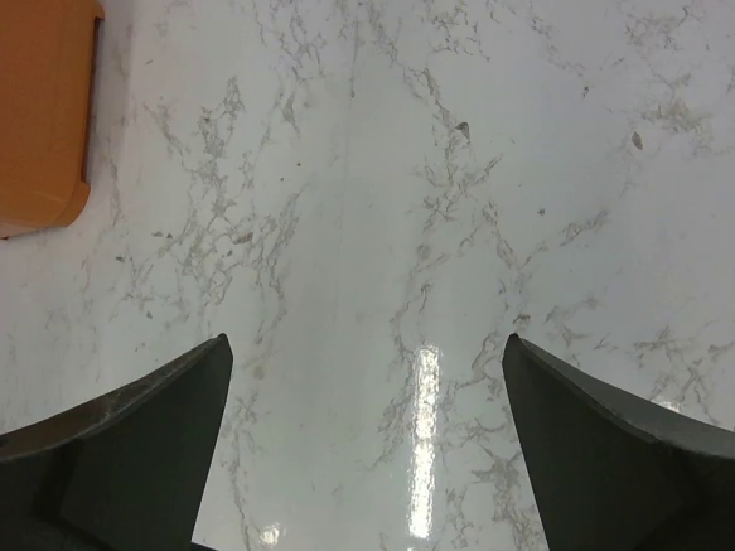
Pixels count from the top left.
In terms of distance to the camera, between the surface at (223, 425) and the surface at (173, 475) the larger belongs to the surface at (223, 425).
By my estimate, the surface at (589, 303) is 0.35 m from the camera.
Seen from the camera, the surface at (657, 440) lies at a depth of 0.07 m.
